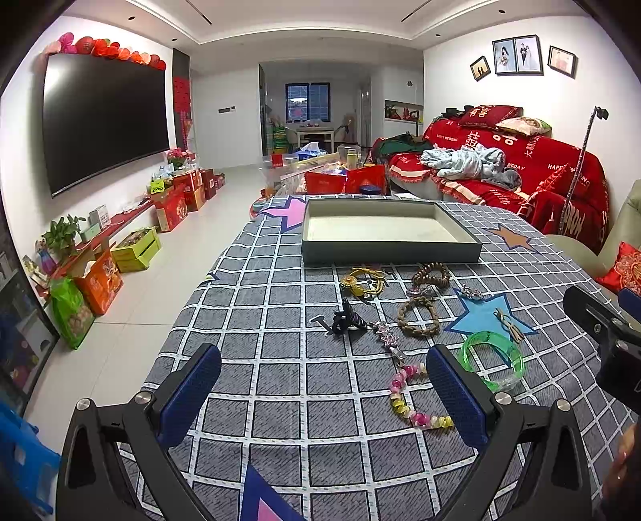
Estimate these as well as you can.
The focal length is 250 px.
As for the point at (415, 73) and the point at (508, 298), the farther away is the point at (415, 73).
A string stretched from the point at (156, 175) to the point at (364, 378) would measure 302.5 cm.
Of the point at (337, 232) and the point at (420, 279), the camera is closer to the point at (420, 279).
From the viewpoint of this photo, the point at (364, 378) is 19.8 cm away.
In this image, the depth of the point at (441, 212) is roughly 48.1 cm.
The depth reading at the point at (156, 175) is 218.5 cm.
